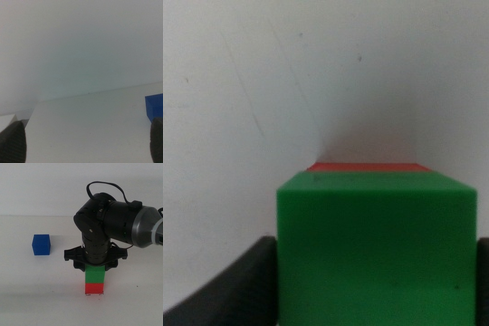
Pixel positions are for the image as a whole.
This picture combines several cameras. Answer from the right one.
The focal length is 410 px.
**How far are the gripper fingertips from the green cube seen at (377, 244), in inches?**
0.7 inches

